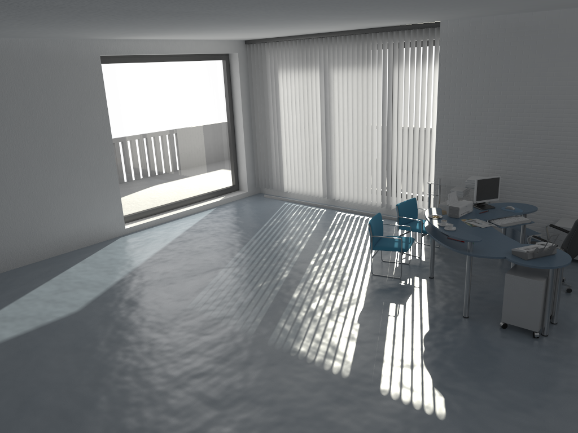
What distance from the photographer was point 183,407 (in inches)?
163

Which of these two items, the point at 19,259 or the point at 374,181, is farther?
the point at 374,181

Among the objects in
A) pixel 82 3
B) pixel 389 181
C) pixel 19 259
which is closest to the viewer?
pixel 82 3

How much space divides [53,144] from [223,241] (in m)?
2.94

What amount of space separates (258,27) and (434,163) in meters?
3.54

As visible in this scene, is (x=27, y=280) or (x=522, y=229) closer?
(x=522, y=229)

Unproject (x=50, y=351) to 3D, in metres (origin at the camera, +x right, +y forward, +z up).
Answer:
(-2.42, 5.09, -1.37)

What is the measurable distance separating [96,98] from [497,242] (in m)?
6.22

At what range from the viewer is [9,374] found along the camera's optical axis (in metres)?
4.73

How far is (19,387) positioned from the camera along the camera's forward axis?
4.53 m

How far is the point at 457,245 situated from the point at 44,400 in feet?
13.9

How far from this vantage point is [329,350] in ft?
16.0

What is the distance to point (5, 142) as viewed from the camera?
6995 mm

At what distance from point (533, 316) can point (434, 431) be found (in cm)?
183

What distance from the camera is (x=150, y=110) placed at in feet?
29.7

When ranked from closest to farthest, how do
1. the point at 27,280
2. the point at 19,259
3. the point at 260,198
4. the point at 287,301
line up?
the point at 287,301, the point at 27,280, the point at 19,259, the point at 260,198

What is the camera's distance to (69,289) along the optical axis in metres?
6.54

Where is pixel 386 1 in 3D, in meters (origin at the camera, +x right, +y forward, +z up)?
(0.90, 4.64, 2.00)

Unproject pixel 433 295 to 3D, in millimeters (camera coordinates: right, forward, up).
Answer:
(1698, 5893, -934)

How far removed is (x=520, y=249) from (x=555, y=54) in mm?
3196

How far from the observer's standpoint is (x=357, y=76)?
8.61 m

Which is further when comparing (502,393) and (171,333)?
(171,333)

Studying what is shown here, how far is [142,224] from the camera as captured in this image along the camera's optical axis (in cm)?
890
